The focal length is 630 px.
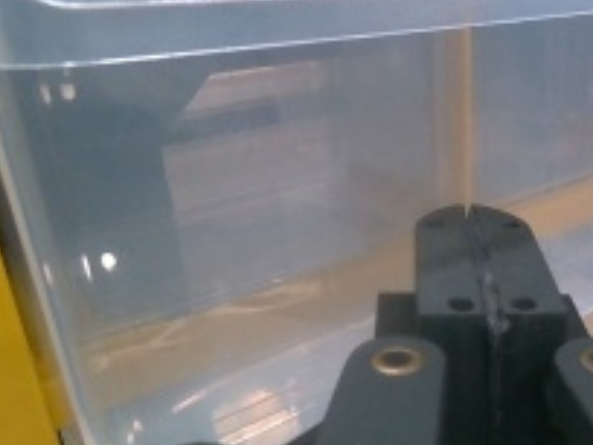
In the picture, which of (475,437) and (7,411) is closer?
(475,437)

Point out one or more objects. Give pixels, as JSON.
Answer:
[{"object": "large drawer", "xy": [297, 164]}]

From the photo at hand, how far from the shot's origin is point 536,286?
8.6 cm

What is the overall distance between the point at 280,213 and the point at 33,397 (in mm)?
60

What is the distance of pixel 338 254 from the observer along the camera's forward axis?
0.124m

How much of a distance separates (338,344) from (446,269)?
0.145 ft

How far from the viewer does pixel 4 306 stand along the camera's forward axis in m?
0.120

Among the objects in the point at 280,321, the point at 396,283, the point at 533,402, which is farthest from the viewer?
the point at 396,283

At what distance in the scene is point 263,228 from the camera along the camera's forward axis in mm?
109

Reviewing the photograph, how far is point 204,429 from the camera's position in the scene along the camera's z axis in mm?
115

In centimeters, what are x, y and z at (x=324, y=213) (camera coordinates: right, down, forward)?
(0.5, -0.2, 11.8)

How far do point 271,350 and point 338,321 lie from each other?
0.017 meters

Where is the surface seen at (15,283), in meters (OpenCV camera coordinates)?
(-0.047, 0.010, 0.118)

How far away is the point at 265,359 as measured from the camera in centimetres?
12.0

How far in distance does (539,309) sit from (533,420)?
1.5cm

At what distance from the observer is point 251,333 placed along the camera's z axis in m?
0.115

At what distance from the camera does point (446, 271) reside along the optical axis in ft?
0.312

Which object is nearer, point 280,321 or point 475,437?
point 475,437
